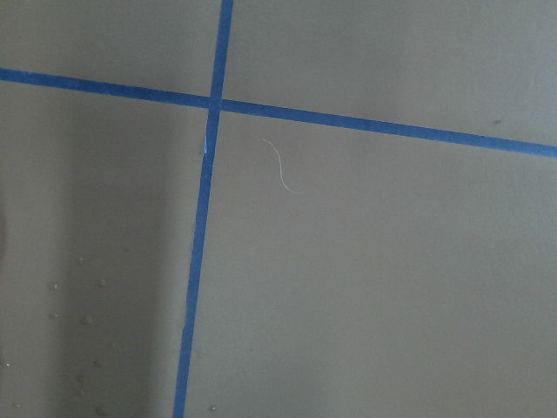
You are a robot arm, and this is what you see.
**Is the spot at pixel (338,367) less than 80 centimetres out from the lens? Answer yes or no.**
Yes.

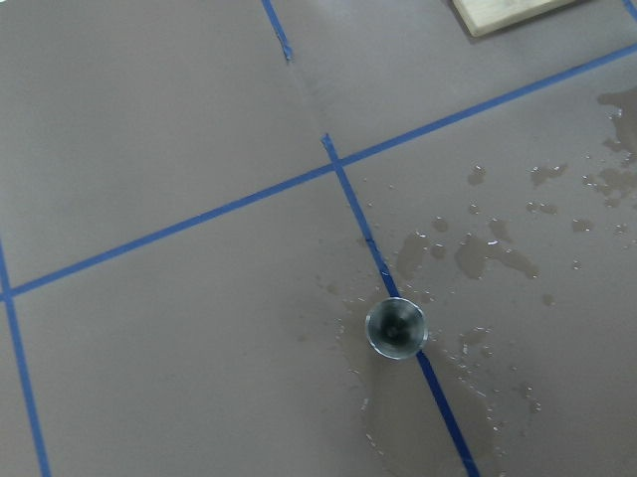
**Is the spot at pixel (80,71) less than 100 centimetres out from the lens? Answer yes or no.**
Yes.

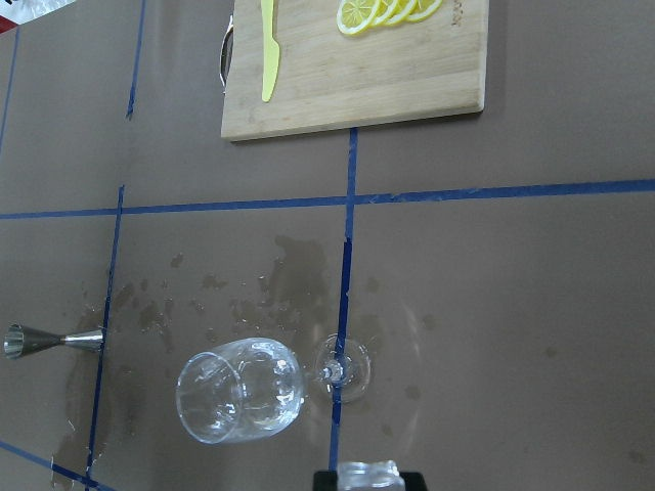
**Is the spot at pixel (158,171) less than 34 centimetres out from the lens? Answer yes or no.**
No.

